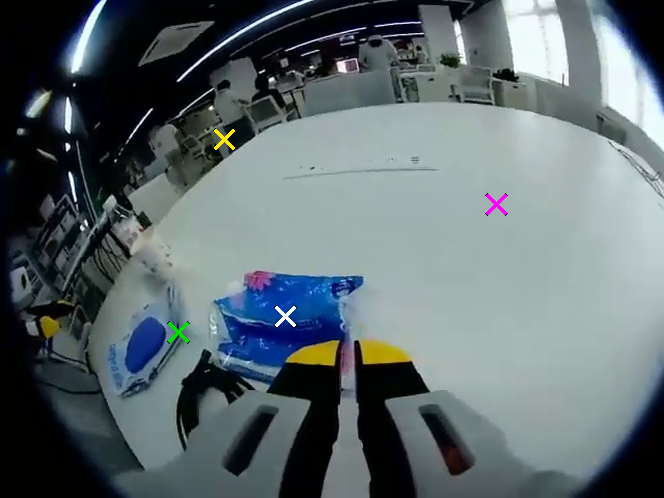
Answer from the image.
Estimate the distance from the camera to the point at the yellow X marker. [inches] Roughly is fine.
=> Around 135 inches
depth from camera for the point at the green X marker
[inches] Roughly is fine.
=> Around 7 inches
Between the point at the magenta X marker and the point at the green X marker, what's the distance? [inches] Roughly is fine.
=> Around 17 inches
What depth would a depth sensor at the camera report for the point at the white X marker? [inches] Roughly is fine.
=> Around 7 inches
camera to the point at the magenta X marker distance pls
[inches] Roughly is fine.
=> Around 9 inches
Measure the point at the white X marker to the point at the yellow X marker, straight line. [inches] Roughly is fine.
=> Around 173 inches
